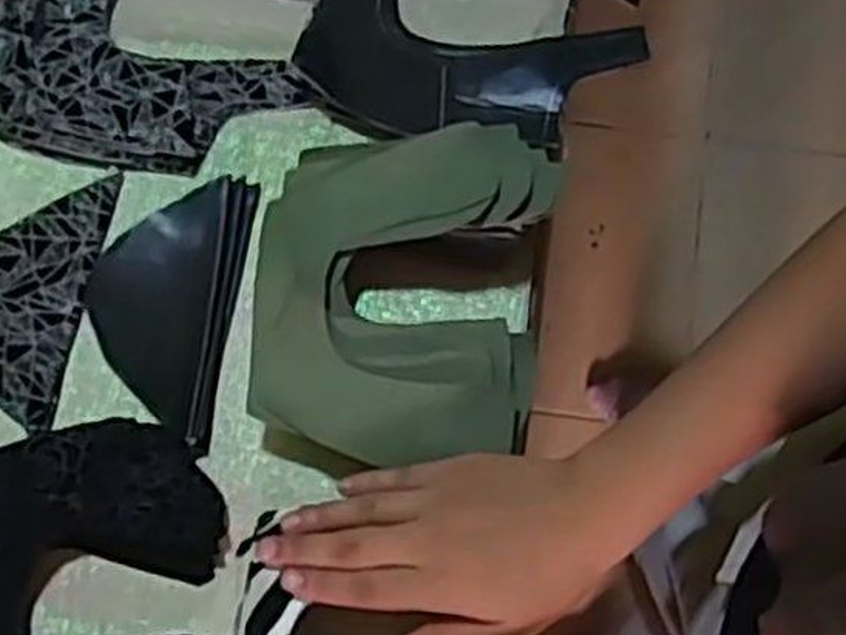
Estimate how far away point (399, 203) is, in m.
0.536
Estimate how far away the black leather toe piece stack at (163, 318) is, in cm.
57.0
